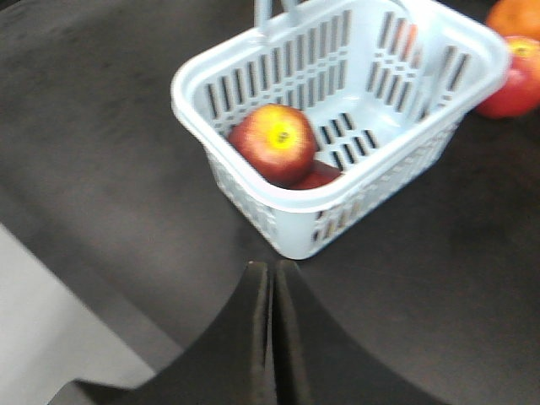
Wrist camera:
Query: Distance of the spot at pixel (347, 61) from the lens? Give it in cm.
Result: 48.8 cm
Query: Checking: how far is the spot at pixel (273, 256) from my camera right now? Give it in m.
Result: 0.425 m
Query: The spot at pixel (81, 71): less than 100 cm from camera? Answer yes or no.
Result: Yes
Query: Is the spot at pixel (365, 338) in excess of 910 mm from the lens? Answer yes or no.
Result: No
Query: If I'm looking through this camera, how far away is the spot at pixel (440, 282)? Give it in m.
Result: 0.403 m
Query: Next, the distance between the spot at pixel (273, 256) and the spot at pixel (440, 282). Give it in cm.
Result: 16.2 cm
